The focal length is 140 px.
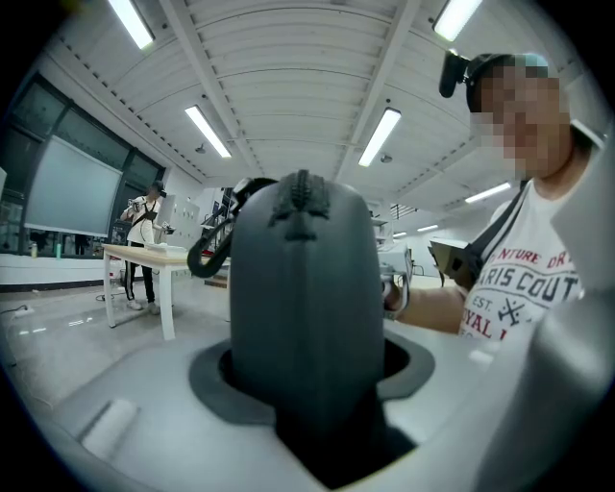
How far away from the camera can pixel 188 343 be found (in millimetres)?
45

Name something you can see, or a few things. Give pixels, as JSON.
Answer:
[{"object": "case", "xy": [302, 287]}]
